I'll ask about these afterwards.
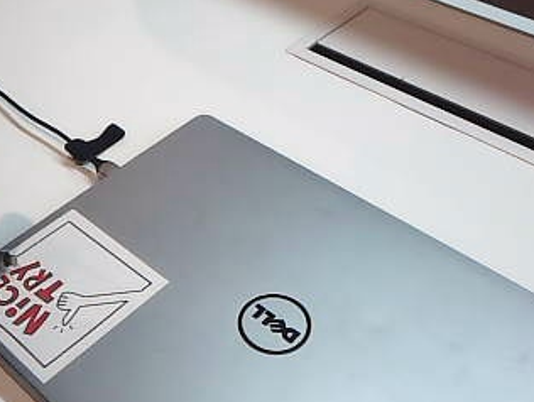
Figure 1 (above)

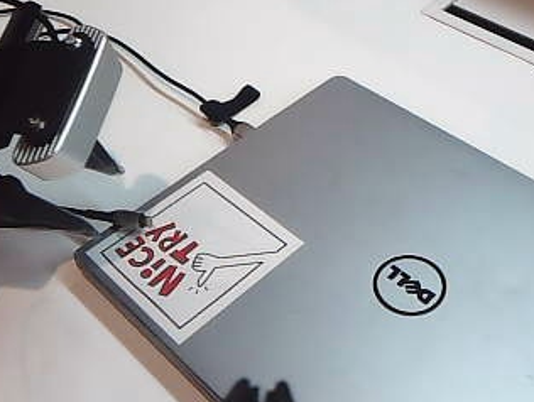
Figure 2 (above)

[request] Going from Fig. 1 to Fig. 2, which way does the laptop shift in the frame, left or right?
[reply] right
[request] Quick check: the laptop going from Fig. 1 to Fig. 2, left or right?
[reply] right
